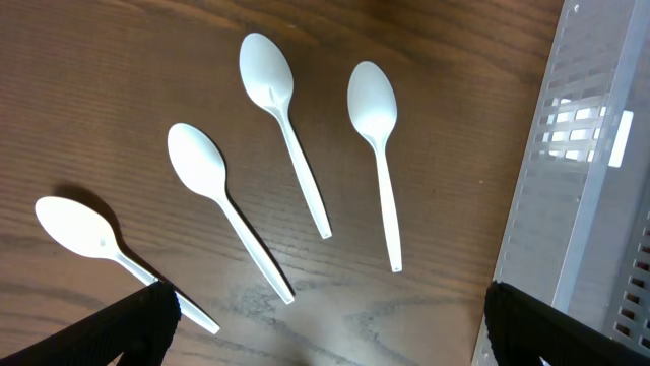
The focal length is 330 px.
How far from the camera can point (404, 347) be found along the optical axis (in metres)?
0.282

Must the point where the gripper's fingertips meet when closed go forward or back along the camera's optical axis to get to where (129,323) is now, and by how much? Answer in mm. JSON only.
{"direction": "back", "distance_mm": 21}

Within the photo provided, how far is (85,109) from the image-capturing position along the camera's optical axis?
255mm

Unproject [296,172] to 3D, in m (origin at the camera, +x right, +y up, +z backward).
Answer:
(-0.025, 0.009, -0.264)

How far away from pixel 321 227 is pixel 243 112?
0.361 feet

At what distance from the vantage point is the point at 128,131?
0.258m

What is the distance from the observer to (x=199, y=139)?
0.847ft

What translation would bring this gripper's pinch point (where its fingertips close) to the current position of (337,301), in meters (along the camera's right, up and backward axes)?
(0.010, -0.065, -0.181)

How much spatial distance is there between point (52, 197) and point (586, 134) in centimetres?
37.3

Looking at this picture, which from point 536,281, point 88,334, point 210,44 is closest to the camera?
point 88,334

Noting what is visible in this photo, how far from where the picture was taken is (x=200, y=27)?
251 millimetres

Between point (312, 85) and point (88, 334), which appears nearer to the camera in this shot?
point (88, 334)

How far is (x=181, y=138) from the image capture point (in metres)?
0.258

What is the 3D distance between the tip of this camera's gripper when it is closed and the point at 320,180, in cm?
17.4

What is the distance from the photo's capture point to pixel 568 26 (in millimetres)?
246

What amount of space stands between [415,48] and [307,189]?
0.140 m

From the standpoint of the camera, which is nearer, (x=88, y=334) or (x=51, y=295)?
(x=88, y=334)

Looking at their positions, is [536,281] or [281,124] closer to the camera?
[536,281]

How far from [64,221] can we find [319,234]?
19.8cm

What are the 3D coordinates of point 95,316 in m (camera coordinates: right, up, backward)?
(-0.049, -0.028, -0.070)

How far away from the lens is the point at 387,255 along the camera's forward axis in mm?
273

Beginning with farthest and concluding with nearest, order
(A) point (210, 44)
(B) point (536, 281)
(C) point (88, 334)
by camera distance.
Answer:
(A) point (210, 44) → (B) point (536, 281) → (C) point (88, 334)

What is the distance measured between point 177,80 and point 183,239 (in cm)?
12.6

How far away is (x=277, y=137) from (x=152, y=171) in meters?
0.103

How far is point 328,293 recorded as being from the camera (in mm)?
275

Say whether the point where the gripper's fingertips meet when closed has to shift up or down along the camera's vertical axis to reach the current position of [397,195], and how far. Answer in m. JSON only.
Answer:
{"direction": "up", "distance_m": 0.024}

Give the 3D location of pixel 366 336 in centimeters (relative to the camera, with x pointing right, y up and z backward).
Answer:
(3.3, -13.0, -28.0)
